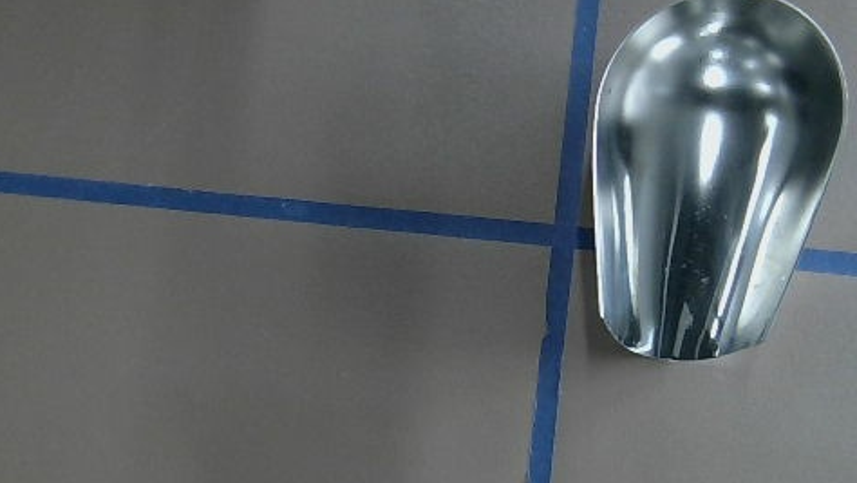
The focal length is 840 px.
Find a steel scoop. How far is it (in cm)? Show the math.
Position in the image: (716, 190)
Endpoints: (592, 126), (841, 126)
Size in pixels = 841 - 592 = 249 px
Real size: about 9.7 cm
Distance = focal length * real size / size in pixels = 840 * 9.7 / 249 = 32.7 cm
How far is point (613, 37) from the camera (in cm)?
37.8
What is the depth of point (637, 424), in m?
0.36
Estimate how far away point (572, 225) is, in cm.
37.3
